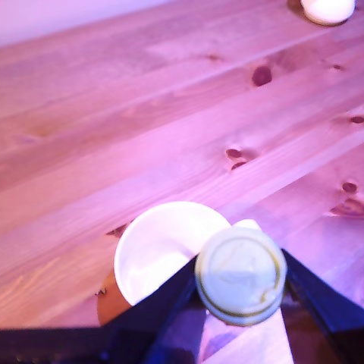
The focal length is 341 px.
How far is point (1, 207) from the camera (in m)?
0.33
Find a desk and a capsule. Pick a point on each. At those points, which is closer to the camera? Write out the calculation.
Desk: at (301, 136), depth ≈ 40.3 cm
Capsule: at (240, 275), depth ≈ 10.4 cm
Depths: 10.4 < 40.3
Answer: capsule
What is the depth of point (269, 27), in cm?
52.3
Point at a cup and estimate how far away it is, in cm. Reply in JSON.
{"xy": [164, 246], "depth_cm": 28.6}
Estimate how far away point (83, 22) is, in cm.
50.1
